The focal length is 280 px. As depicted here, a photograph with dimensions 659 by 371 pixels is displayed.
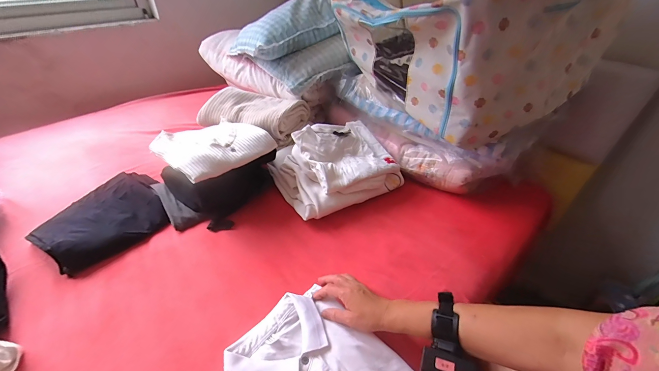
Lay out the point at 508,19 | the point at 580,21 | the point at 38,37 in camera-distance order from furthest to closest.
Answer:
1. the point at 38,37
2. the point at 580,21
3. the point at 508,19

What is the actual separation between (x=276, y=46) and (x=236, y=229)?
0.535 meters

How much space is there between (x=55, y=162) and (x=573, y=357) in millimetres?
1212

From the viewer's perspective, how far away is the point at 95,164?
0.828 metres

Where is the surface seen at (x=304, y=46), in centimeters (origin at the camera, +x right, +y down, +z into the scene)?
(-7.8, -43.5, 87.8)

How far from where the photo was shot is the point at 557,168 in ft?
2.785

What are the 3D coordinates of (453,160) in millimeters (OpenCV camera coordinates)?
(325, -66, 731)

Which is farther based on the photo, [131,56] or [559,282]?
[131,56]

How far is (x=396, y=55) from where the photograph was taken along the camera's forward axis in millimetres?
697

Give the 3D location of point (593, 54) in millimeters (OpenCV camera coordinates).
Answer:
(605, -300, 640)

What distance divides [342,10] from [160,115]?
2.587 ft

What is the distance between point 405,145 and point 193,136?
574 millimetres

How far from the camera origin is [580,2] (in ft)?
1.802

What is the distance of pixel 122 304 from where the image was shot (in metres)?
0.517

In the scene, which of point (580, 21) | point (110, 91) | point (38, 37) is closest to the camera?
point (580, 21)

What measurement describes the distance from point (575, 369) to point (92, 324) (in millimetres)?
712

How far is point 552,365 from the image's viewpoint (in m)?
0.322

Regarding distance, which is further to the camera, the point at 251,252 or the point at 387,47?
the point at 387,47

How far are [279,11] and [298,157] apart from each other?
49.3 centimetres

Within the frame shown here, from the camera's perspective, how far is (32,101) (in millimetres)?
1052

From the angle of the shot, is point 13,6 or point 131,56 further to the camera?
point 131,56

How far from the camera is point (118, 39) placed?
118.0cm

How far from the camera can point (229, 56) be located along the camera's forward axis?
3.386 feet
